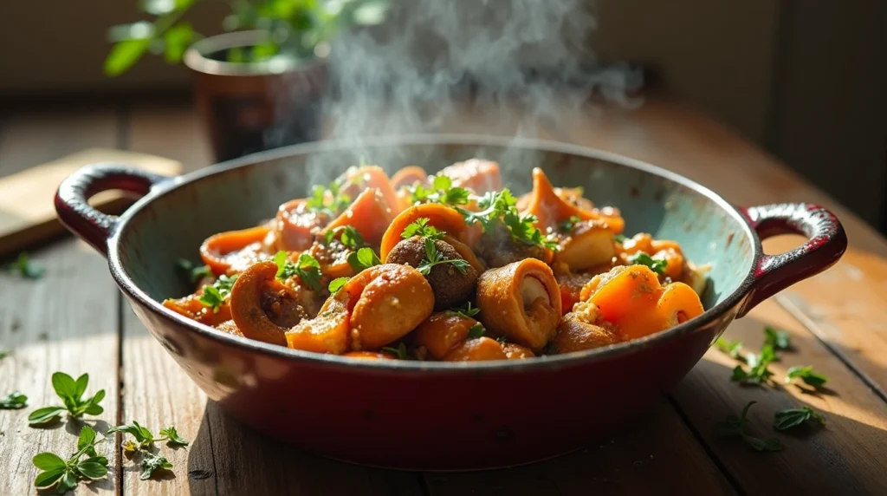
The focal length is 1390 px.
The distance from the camera to the parsley sprig located at (508, 218) is 63 cm.
In reality, the terracotta pot is 11 cm wide.
The estimated distance from the terracotta pot located at (254, 97) to the parsley sprig located at (508, 218) is 41 cm.
